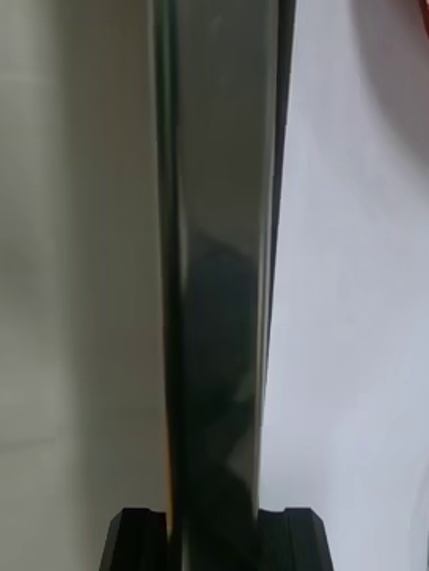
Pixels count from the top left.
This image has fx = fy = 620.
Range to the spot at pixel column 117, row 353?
0.122 metres
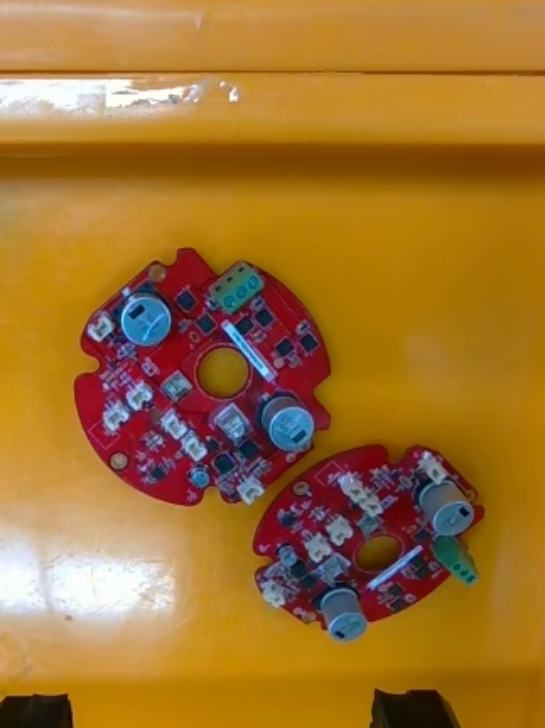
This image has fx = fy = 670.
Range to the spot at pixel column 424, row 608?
0.292 metres
